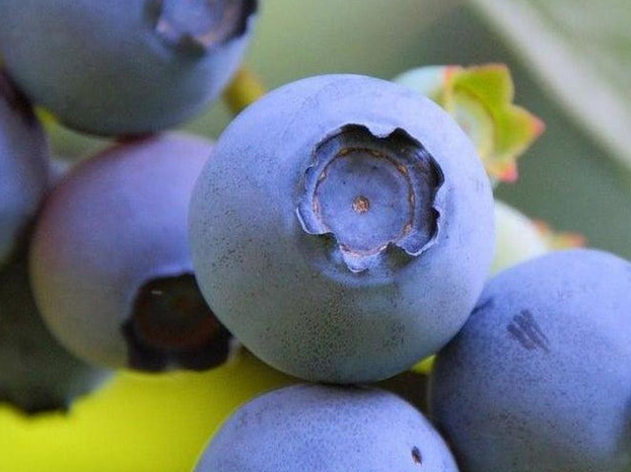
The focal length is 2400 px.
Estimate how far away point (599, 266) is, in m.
0.119
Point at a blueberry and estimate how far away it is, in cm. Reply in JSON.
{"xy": [343, 229], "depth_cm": 11.0}
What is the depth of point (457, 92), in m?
0.126
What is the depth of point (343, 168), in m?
0.110
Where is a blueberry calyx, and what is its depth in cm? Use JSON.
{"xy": [371, 197], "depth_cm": 11.0}
